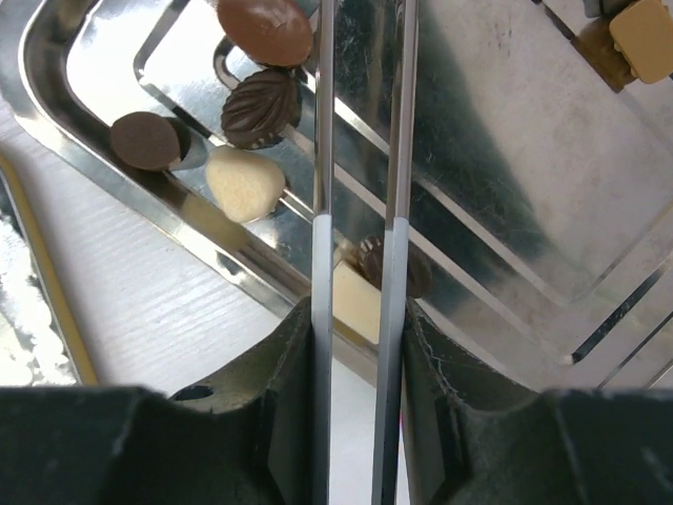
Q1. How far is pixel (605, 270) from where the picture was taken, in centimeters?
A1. 21.1 cm

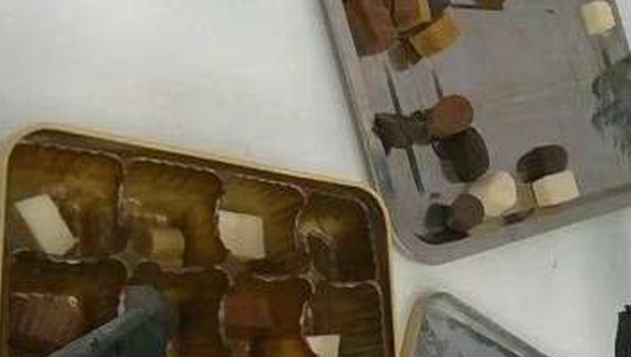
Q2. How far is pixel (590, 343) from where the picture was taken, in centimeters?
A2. 54.9 cm

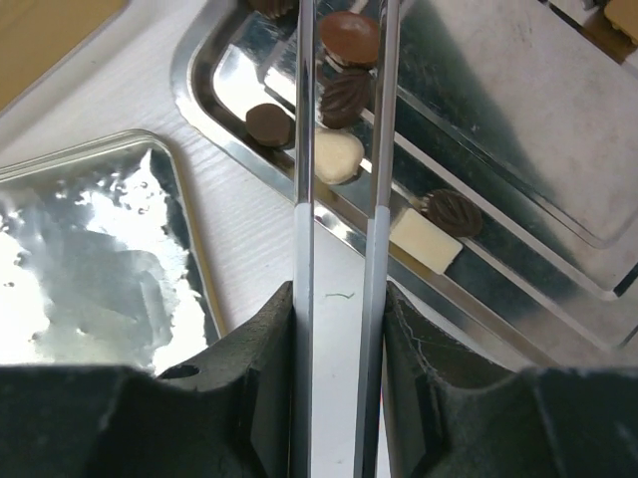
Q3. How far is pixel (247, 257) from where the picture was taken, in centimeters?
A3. 26.0 cm

